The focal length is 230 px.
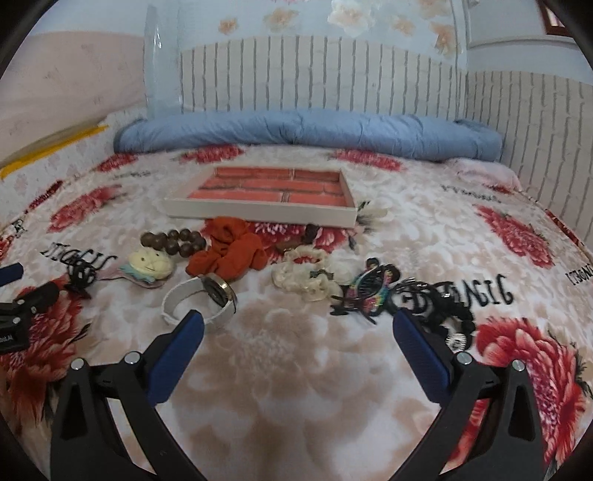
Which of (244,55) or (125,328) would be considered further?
(244,55)

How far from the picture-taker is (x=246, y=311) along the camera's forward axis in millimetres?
217

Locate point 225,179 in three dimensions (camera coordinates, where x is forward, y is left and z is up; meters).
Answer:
(0.522, 0.173, 0.154)

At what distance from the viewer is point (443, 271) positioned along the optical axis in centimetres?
26.5

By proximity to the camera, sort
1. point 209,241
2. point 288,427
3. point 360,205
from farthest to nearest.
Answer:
point 360,205 → point 209,241 → point 288,427

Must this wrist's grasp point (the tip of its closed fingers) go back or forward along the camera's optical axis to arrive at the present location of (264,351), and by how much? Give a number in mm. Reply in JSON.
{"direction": "forward", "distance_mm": 48}

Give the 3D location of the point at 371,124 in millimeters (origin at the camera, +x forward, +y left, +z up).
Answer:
(841, -317, 505)

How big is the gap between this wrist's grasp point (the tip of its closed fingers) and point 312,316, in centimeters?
9.3

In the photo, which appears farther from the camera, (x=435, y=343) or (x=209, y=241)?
(x=209, y=241)

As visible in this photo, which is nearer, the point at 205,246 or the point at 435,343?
the point at 435,343

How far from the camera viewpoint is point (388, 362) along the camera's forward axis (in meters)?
0.167

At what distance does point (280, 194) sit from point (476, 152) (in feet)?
3.014

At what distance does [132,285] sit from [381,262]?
0.327 metres

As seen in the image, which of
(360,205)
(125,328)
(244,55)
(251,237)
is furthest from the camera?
(244,55)

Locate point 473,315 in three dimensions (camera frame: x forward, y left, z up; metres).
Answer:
(0.183, -0.189, -0.078)

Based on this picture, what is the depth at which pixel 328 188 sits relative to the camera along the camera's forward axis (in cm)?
49.3

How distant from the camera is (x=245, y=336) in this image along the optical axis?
191mm

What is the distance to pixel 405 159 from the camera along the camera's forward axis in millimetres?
836

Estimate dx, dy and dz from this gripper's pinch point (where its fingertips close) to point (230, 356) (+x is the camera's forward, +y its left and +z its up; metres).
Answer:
(0.041, 0.058, -0.060)

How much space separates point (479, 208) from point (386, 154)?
19.06 inches

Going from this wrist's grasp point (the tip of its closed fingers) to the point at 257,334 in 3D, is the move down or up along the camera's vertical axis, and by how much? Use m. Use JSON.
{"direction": "down", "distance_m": 0.047}

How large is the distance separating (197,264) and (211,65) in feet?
4.548

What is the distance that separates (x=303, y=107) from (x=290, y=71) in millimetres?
238

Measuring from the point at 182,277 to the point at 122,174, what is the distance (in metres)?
0.693

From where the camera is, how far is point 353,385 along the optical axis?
14.9 cm

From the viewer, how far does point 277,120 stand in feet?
2.763

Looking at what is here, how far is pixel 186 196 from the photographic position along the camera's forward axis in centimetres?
42.6
